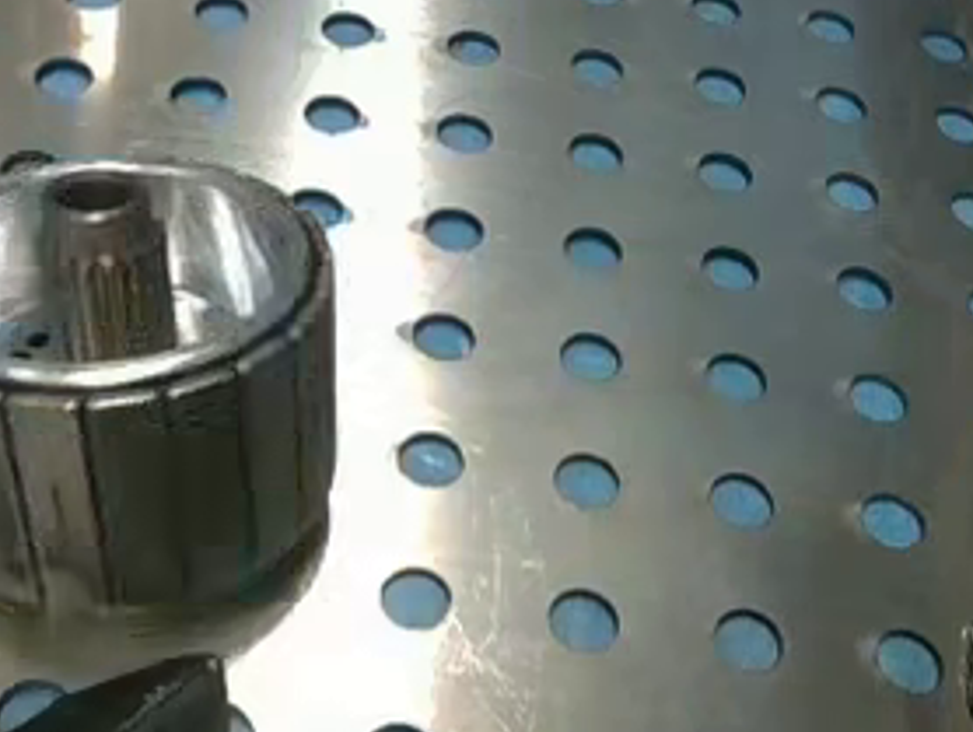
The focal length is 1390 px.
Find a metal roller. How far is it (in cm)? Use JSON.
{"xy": [36, 429], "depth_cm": 12.3}
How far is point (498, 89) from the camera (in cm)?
20.4
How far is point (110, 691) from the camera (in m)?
0.093
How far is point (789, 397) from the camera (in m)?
0.177
